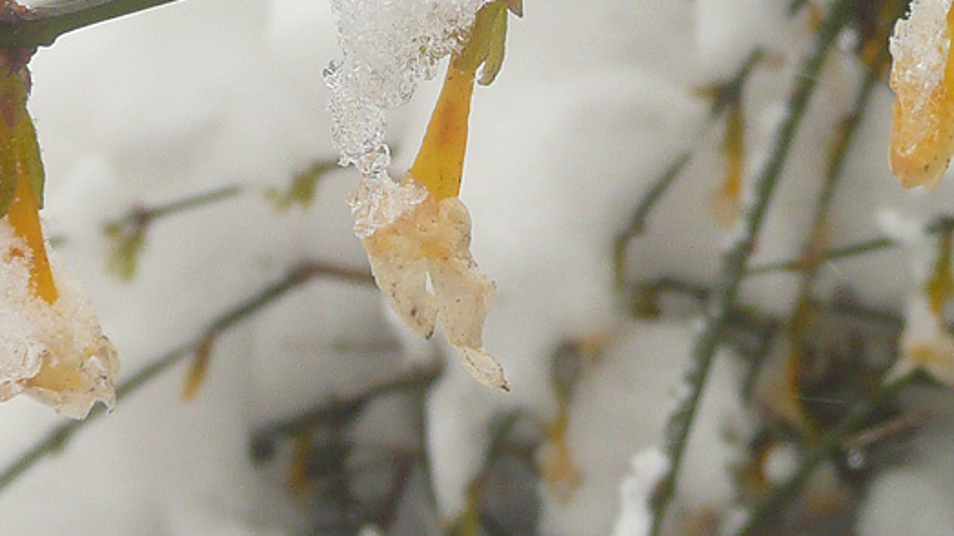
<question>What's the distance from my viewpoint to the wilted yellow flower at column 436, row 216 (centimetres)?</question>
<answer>About 11.6 centimetres from the camera.</answer>
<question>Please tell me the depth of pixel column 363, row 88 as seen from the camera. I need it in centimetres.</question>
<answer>About 11.5 centimetres from the camera.</answer>
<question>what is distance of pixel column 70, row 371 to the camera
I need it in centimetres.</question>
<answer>Roughly 12.0 centimetres from the viewpoint.</answer>
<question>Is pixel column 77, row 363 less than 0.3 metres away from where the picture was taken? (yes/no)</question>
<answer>yes</answer>
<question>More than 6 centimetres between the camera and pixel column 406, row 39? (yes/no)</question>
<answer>yes</answer>
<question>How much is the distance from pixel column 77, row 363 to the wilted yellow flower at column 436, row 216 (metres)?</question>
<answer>About 0.025 metres, straight-line.</answer>
